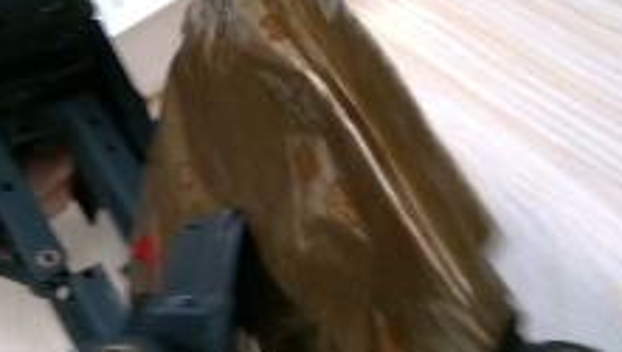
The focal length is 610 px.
Which of pixel column 434, row 88 and the bag at column 313, row 187 is at the front, depth-wise?

the bag at column 313, row 187

closest to cam between pixel column 415, row 77 and pixel column 603, row 142?

pixel column 603, row 142

which is deeper pixel column 567, row 40 or pixel column 589, row 342

pixel column 567, row 40

the depth at pixel column 97, row 122 in cm?

18.8 cm

What distance separates pixel column 536, row 133 from the camera in cm?

25.5 cm

Determine the distance from pixel column 536, row 133 to the bag at column 313, row 187. Report lengths in cm.

19.1 cm

Now find how far pixel column 567, row 40 is from pixel column 97, row 122. Report lengths in cm.

20.8 cm

